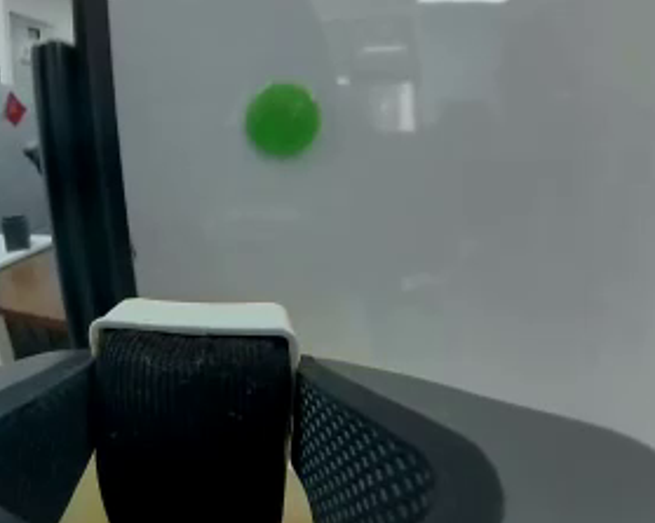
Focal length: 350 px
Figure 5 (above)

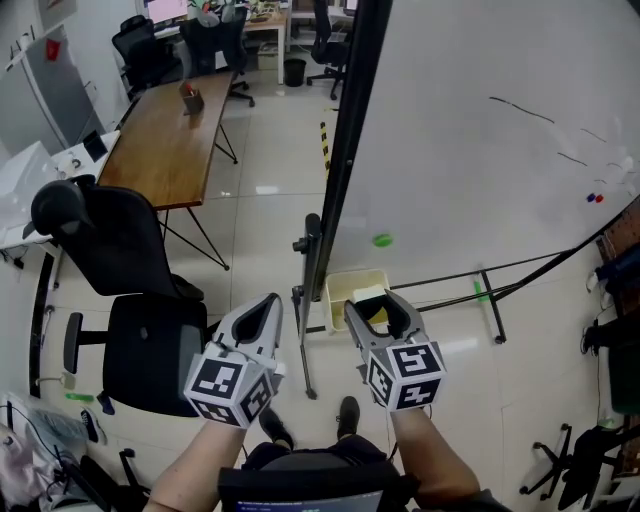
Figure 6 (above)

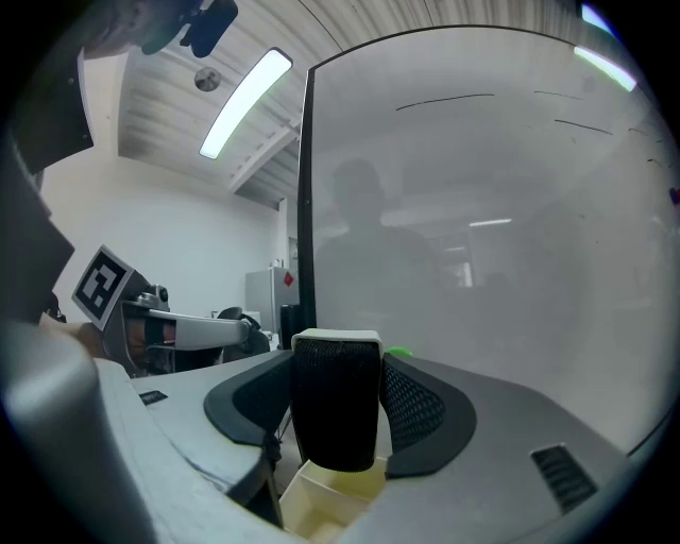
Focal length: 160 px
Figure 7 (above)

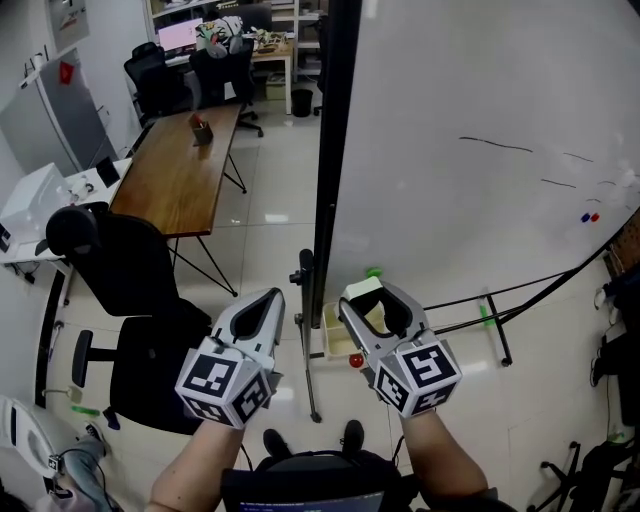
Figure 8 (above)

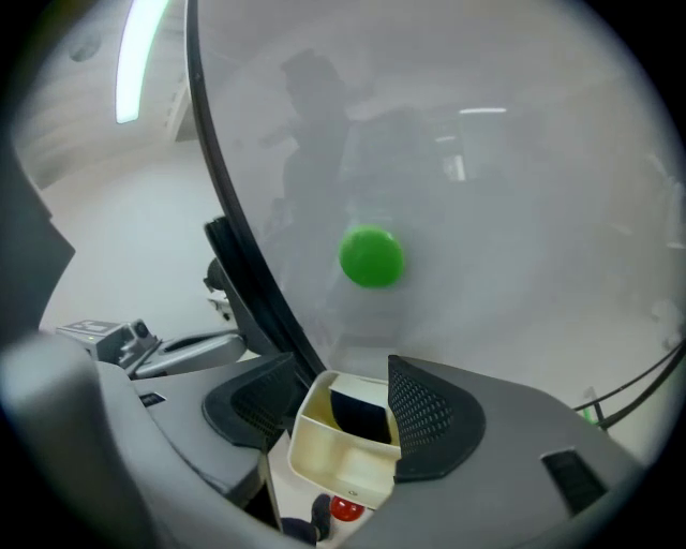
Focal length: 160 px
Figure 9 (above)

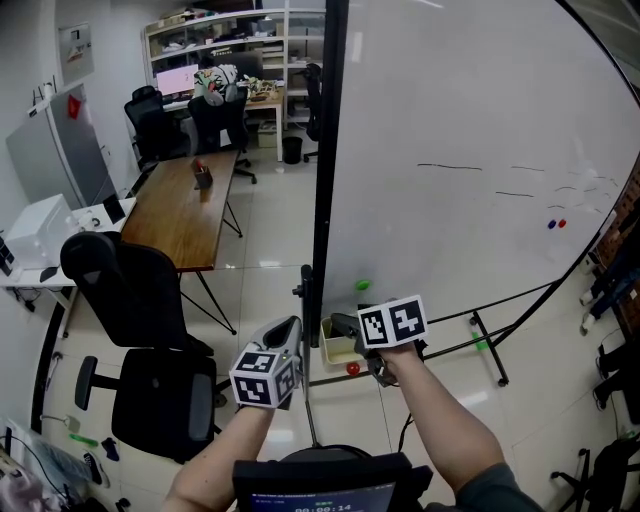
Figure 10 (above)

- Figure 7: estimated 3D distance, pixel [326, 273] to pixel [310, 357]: 9.5 cm
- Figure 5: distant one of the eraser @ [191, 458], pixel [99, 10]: Pixel [99, 10]
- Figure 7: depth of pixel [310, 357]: 8.6 cm
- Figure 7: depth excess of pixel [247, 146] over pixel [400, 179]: 150.4 cm
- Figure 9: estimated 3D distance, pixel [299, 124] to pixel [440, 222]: 9.6 cm
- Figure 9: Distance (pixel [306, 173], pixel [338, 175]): 2.1 cm
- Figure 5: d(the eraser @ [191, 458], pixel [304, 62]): 14.9 cm
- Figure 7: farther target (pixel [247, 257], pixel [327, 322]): Pixel [247, 257]
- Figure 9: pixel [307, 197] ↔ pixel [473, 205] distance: 9.1 cm
